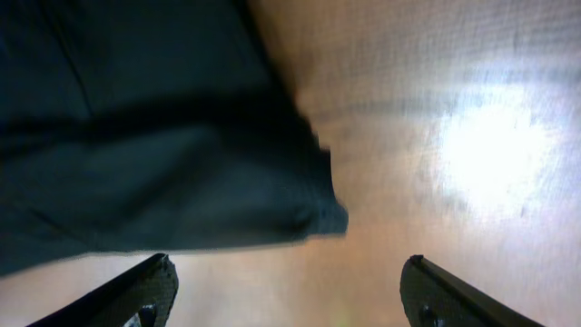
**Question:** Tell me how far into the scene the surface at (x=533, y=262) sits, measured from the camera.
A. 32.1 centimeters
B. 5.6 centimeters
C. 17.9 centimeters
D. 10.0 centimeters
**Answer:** C

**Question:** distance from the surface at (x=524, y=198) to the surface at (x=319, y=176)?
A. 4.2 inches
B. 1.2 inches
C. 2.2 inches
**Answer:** A

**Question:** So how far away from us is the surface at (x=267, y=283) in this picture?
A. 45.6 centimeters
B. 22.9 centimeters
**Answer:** B

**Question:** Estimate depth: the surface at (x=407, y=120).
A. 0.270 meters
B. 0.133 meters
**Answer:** B

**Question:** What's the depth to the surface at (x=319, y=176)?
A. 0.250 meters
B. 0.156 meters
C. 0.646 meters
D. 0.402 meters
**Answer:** B

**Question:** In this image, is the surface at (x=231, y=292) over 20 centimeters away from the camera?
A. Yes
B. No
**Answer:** A

